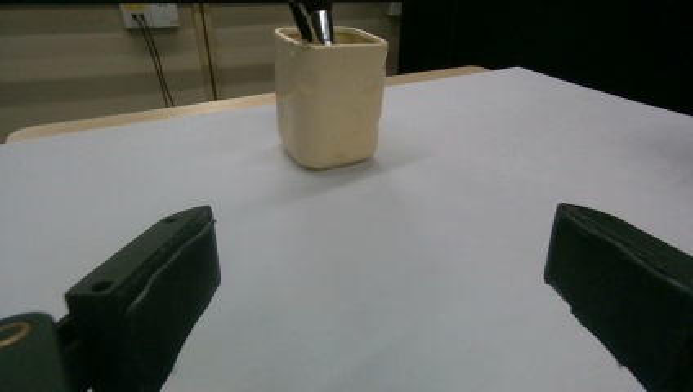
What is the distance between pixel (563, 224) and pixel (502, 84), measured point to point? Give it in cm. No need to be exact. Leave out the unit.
58

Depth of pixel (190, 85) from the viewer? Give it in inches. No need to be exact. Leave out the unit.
55

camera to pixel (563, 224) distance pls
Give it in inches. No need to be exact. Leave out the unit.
3

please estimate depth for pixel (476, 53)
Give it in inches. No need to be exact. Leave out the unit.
56

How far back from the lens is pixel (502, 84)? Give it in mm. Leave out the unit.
592

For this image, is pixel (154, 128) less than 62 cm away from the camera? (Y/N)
Y.

